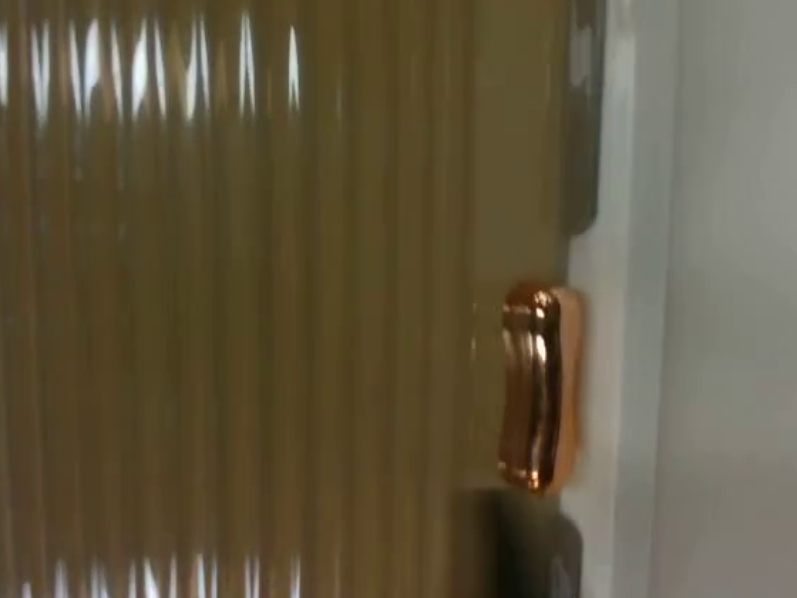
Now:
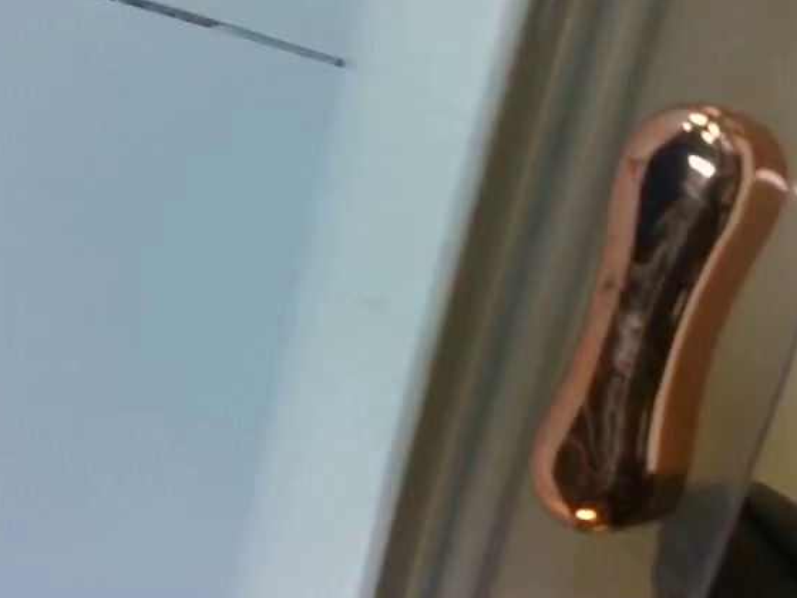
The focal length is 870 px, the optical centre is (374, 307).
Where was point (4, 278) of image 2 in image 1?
out of view
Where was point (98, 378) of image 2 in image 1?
out of view
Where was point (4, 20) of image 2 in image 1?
out of view
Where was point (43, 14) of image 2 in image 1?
out of view
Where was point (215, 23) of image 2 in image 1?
out of view
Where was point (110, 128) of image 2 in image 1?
out of view
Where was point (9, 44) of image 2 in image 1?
out of view
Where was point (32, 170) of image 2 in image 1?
out of view
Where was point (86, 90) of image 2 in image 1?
out of view
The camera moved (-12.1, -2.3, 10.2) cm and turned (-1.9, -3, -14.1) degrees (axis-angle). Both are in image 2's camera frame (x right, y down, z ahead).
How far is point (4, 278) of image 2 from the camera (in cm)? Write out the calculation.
In image 1: out of view, so can't triangulate
Depth by eye ≈ 31.7 cm
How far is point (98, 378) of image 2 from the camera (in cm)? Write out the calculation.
In image 1: out of view, so can't triangulate
Depth by eye ≈ 34.6 cm
